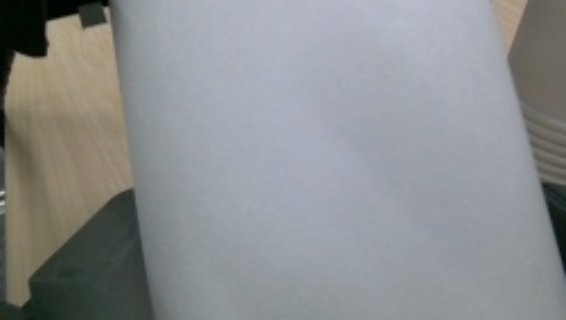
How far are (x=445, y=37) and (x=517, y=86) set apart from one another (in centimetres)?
15.6

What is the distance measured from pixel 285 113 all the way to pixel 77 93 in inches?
12.47

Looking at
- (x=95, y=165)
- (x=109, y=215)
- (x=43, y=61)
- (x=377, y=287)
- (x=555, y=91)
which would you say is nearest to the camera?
(x=377, y=287)

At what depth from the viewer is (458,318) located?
0.053 m

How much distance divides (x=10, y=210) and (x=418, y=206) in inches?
10.00

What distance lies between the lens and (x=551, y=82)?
17.7 centimetres

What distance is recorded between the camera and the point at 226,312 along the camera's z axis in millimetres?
56

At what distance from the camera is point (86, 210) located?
0.816 feet

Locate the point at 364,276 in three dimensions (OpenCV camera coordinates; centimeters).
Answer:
(0.9, 1.3, 5.2)

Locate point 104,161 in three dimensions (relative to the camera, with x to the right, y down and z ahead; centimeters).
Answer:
(-9.9, 0.1, 27.7)

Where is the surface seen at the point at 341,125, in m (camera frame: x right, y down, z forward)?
(0.006, -0.004, 0.053)

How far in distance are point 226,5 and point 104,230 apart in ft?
0.126

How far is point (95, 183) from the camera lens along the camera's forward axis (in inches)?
10.39

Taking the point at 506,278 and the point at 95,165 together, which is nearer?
the point at 506,278

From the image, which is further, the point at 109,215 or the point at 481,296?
the point at 109,215

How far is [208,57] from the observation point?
0.056m

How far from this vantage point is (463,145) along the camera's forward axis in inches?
2.16

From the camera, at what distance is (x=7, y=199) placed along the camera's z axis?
262 mm

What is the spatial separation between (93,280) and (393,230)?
0.038 meters

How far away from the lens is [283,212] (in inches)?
2.10

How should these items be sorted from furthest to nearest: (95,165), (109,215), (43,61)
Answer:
(43,61), (95,165), (109,215)
